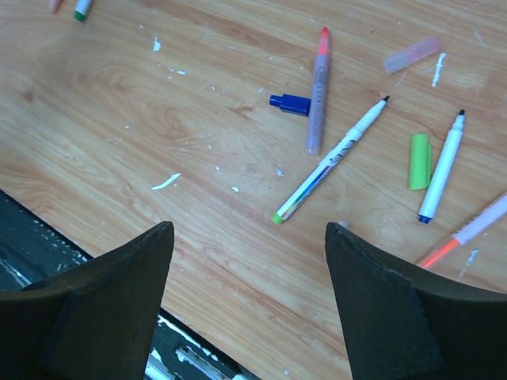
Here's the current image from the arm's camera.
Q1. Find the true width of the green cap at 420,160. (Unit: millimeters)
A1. 16 mm

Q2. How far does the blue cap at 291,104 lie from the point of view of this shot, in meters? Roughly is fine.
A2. 0.25 m

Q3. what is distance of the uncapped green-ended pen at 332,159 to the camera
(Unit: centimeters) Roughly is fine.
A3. 24 cm

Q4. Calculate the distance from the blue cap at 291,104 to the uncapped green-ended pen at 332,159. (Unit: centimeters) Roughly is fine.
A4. 6 cm

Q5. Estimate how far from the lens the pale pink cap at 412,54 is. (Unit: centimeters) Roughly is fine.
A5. 23 cm

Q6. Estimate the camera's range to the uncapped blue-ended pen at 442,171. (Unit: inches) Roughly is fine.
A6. 9 in

